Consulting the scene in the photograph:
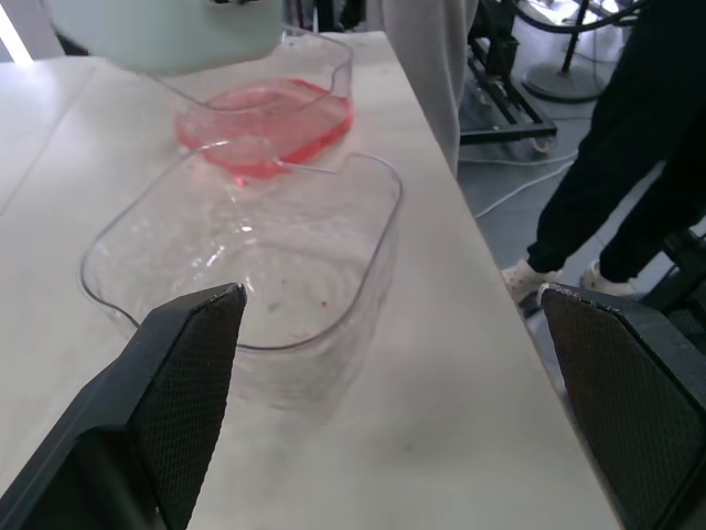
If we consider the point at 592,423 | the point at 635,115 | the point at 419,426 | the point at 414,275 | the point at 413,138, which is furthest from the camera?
the point at 635,115

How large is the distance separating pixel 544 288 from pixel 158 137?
17.32 inches

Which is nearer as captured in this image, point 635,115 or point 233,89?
point 233,89

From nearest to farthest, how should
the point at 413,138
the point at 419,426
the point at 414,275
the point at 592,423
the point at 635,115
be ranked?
the point at 592,423, the point at 419,426, the point at 414,275, the point at 413,138, the point at 635,115

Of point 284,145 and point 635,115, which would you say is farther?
point 635,115

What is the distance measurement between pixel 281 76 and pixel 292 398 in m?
0.370

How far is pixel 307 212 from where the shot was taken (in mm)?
355

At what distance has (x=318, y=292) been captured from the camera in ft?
0.979

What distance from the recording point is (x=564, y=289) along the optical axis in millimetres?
94

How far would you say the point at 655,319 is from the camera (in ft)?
0.241

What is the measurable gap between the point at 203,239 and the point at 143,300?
0.221 feet

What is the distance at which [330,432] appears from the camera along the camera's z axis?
0.754 feet

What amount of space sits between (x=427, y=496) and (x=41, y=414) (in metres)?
0.215

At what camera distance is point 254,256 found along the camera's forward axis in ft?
1.056

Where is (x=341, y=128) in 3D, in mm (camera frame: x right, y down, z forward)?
(-13, -131, 416)

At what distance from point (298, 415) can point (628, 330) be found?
0.639ft

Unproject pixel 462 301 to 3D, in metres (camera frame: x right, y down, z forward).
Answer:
(0.072, 0.025, 0.291)

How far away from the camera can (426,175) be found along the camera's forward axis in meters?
0.391

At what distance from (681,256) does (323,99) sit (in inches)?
19.44

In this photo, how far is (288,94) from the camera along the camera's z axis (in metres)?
0.461

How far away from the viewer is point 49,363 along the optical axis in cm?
26.2

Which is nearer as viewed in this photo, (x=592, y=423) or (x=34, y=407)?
(x=592, y=423)

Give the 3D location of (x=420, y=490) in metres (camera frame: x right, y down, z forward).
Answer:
(0.032, 0.109, 0.209)
